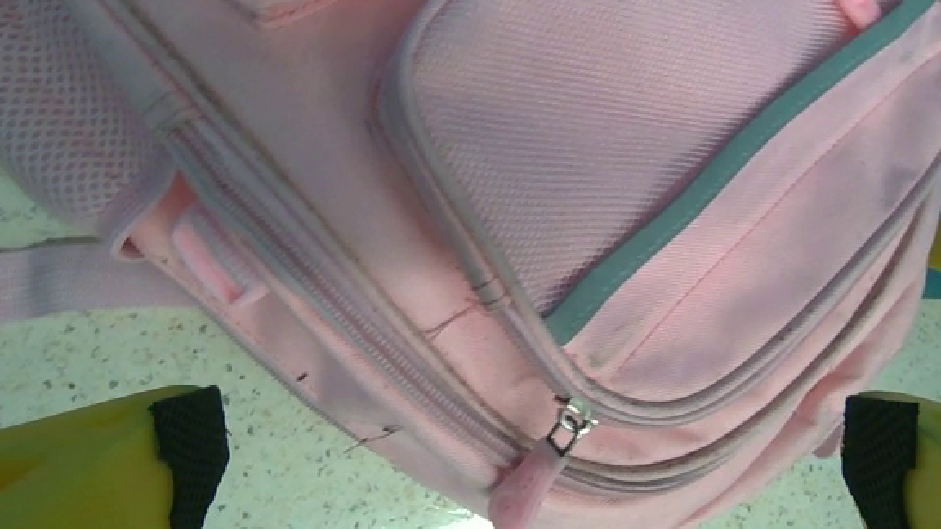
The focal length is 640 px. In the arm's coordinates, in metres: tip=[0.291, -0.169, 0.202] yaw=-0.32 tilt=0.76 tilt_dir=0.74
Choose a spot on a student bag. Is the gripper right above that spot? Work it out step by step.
Student bag: pixel (649, 124)
Where the gripper would land: (398, 367)
Offset right in the picture ~ 0.070 m
Offset up in the picture ~ 0.071 m
Picture right, in the arm's axes = (cos(yaw), sin(yaw)) = (cos(-0.32), sin(-0.32)) = (0.949, -0.315)
Picture up, in the arm's axes = (-sin(yaw), cos(yaw)) = (0.315, 0.949)
Move = offset right * picture right + offset up * picture up = 0.070 * (0.949, -0.315) + 0.071 * (0.315, 0.949) = (0.089, 0.045) m
Target = tip + move = (0.291, -0.169) + (0.089, 0.045) = (0.380, -0.124) m
Length of the move = sqrt(0.089**2 + 0.045**2) = 0.100 m
Lined up (within 0.02 m)? 0.100 >= 0.02, so no
